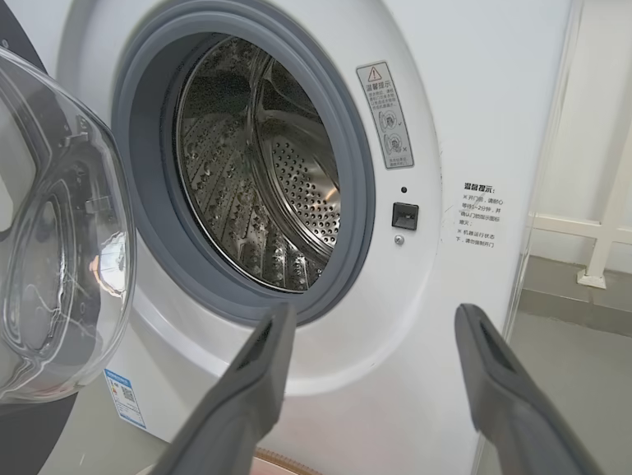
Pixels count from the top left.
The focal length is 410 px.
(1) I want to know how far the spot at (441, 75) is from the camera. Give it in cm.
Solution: 29.3 cm.
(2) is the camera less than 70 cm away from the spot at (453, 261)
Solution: Yes.
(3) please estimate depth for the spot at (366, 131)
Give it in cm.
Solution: 35.6 cm.
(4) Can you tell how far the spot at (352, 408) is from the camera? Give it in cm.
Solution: 43.0 cm.
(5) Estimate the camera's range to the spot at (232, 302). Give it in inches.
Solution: 20.2 in.
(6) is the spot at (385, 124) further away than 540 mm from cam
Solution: No.
